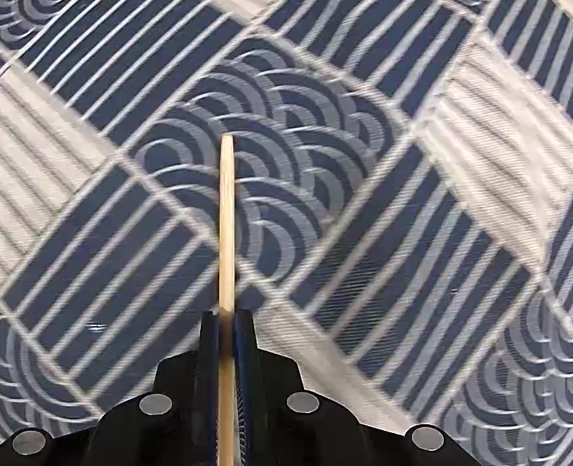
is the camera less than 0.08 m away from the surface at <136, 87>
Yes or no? No
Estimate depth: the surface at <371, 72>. Roughly 0.145 m
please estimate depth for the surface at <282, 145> Roughly 0.139 m
